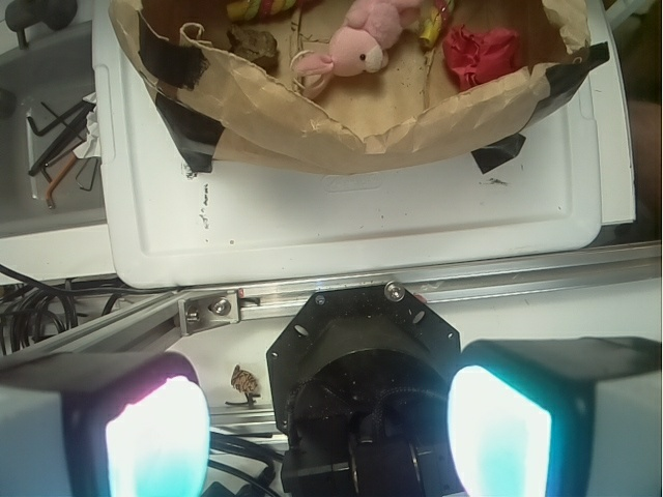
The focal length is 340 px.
Prompt: I'd like the distance from the camera to the metal rail at <435, 286>. Measure in cm. Digits only.
Response: 28.2

